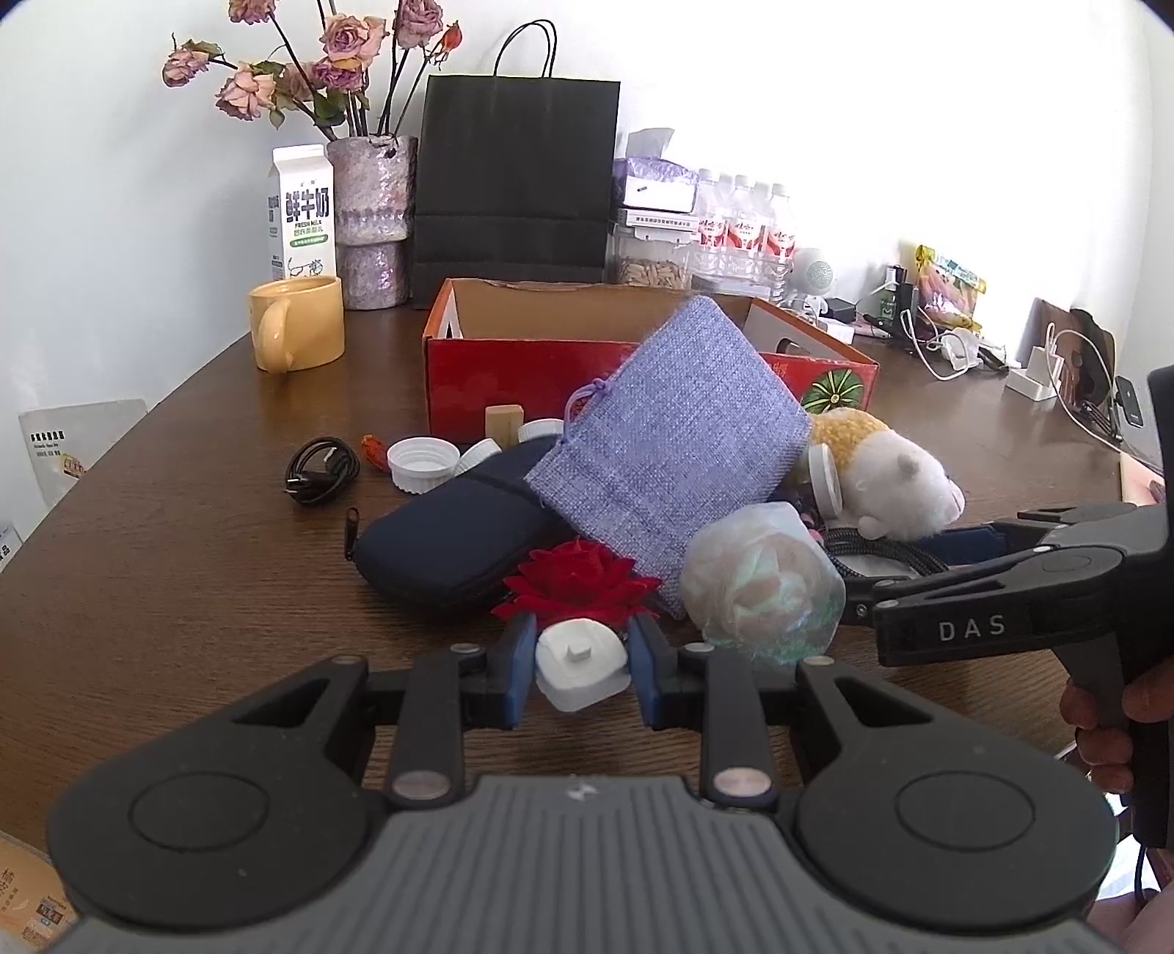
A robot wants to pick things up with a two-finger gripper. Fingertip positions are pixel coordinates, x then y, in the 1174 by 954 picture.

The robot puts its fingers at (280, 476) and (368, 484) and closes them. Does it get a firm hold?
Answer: Yes

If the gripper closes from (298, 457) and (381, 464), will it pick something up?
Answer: No

